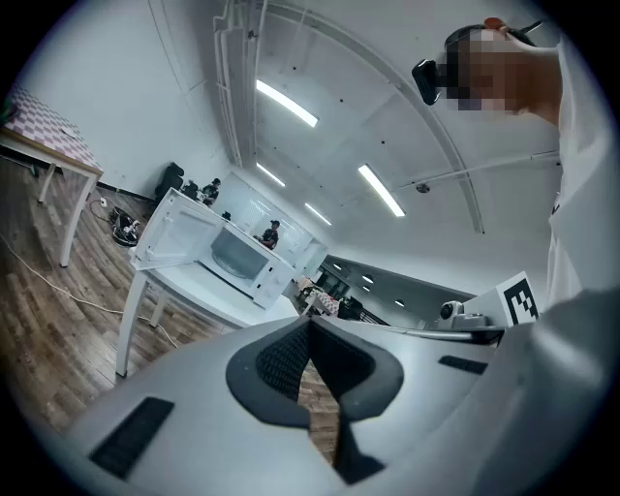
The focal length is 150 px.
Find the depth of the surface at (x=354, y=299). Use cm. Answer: Approx. 219.6 cm.
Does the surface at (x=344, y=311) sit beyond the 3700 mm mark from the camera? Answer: Nope.
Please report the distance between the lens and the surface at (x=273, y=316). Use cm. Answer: Approx. 67.7 cm.
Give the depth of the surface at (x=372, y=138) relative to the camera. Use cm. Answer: Approx. 231.0 cm.
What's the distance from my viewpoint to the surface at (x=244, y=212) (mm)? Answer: Approx. 5183 mm.
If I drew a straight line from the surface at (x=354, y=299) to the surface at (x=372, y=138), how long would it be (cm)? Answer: Approx. 297.7 cm.
